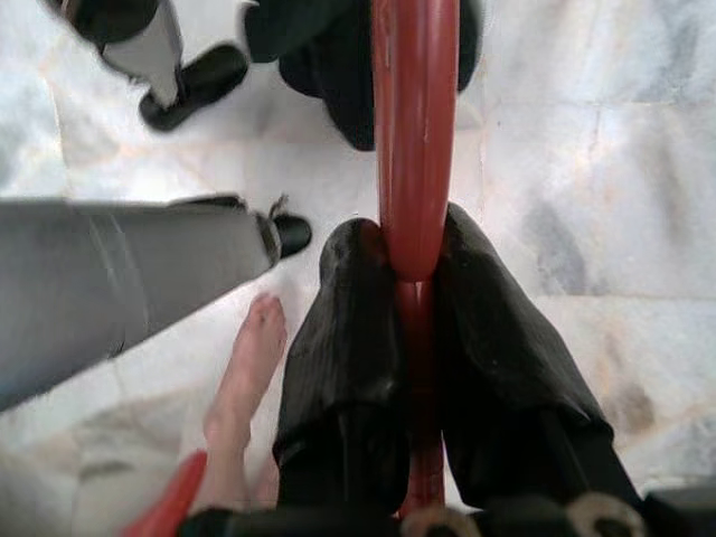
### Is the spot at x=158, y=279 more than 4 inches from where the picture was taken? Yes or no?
yes

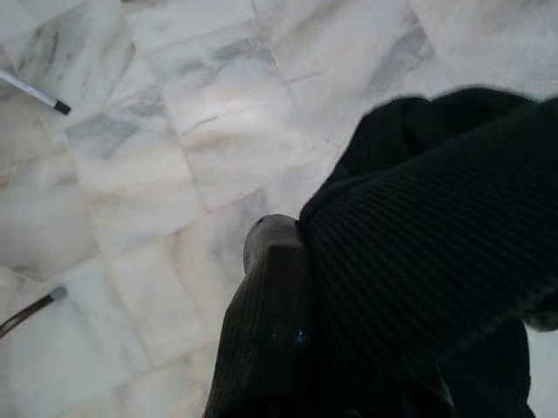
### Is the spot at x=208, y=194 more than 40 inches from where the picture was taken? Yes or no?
no

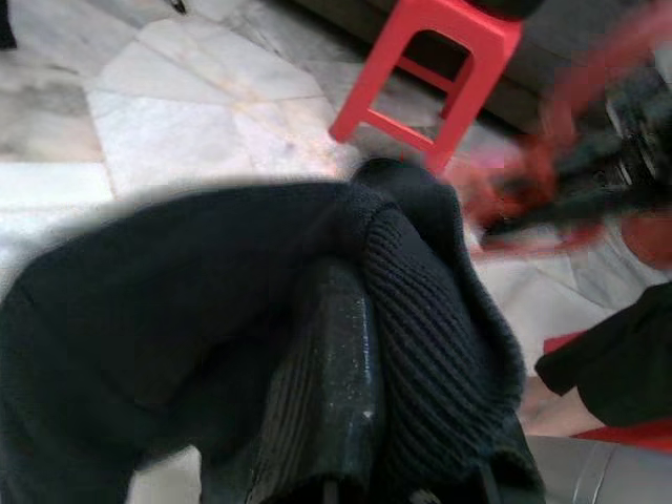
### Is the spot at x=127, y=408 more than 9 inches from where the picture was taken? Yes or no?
no

